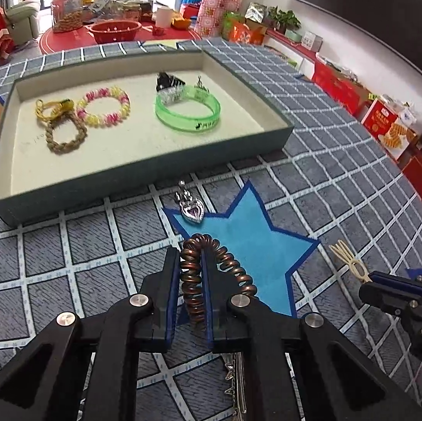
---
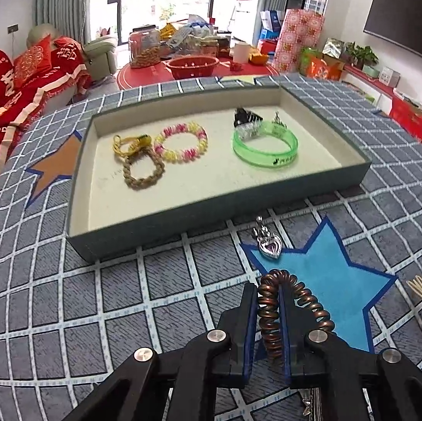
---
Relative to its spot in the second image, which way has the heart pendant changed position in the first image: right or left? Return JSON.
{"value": "left"}

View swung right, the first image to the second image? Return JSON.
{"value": "no"}

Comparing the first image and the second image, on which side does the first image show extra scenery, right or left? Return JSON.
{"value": "right"}

